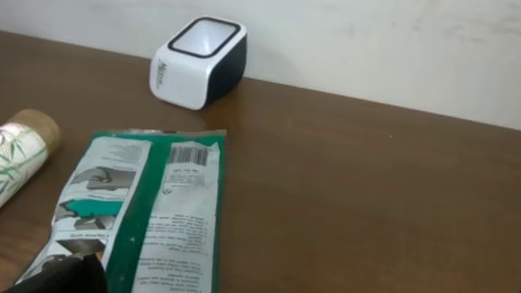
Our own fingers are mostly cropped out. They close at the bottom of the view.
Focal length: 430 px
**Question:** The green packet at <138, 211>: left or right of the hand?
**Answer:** left

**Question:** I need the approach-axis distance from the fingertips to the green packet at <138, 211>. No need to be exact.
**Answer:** 0.21 meters

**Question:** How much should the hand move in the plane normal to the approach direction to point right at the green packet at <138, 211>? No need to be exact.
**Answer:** left 0.13 meters and down 0.13 meters

